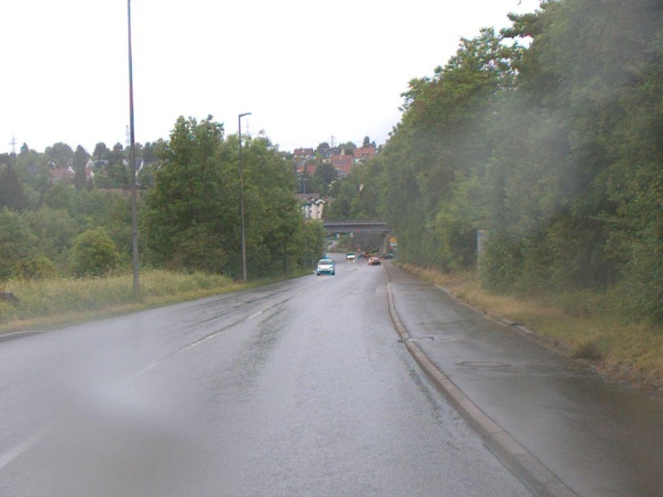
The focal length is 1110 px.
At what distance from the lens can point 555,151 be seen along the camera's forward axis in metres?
23.7

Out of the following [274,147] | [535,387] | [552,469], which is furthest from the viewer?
[274,147]

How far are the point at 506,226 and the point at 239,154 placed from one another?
44542mm

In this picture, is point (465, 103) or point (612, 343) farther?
point (465, 103)

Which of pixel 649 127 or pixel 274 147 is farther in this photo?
pixel 274 147

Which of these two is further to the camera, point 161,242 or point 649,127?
point 161,242

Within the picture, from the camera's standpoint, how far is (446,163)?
59922 mm

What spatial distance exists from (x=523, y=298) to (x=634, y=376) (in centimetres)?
1560

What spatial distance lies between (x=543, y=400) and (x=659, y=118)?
495 cm

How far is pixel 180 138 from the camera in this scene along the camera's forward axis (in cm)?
6685

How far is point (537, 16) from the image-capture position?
99.5ft

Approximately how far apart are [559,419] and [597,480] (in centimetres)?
286

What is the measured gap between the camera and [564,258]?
24.3m

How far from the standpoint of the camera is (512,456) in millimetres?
8596

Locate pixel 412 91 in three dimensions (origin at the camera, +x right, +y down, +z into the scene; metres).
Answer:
(5.17, -9.67, 72.70)

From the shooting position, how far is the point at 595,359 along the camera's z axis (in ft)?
53.9

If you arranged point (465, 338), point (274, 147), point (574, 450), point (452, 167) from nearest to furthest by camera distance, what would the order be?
point (574, 450) < point (465, 338) < point (452, 167) < point (274, 147)

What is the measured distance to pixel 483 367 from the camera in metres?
14.5

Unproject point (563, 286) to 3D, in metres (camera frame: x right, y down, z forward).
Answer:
(5.01, 0.78, 24.63)

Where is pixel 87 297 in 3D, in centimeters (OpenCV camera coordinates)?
(-706, 136, 3185)

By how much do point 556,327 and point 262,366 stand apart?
6.58 m

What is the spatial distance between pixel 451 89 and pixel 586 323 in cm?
3945

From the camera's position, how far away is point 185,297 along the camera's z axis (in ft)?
146
